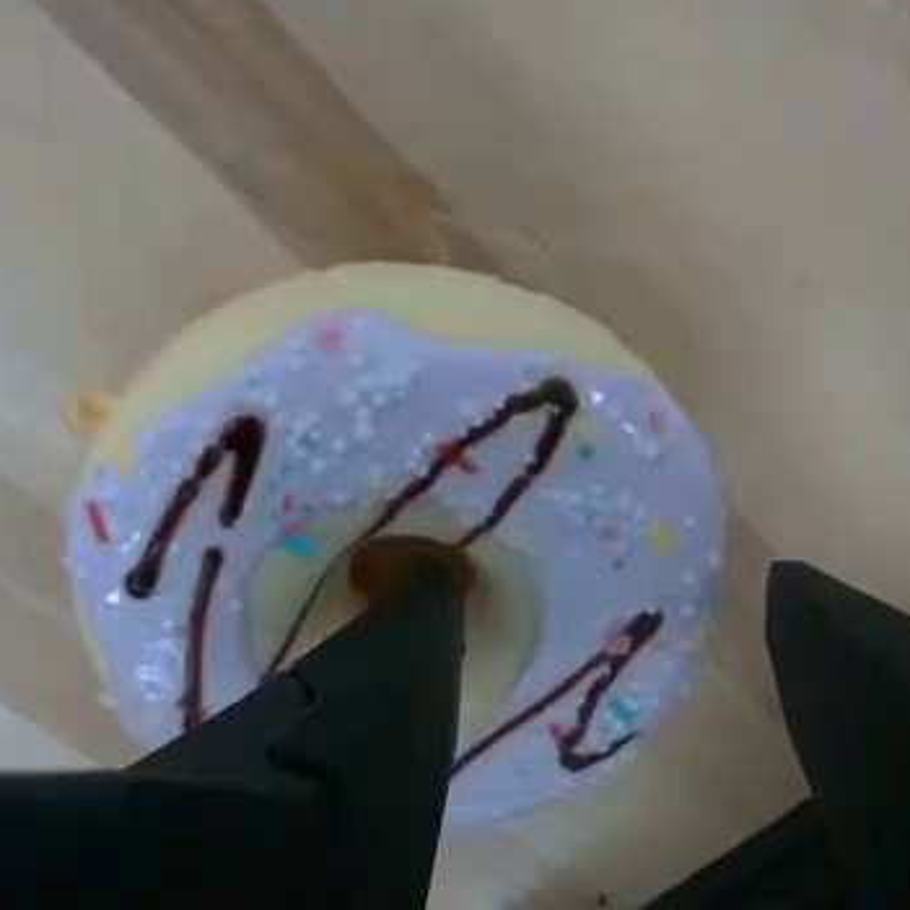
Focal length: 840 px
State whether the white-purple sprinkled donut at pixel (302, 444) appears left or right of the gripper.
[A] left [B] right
[A]
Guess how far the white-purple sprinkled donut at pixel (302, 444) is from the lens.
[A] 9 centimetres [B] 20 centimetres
[A]
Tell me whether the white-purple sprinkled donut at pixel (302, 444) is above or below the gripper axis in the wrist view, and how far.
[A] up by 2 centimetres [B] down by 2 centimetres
[A]
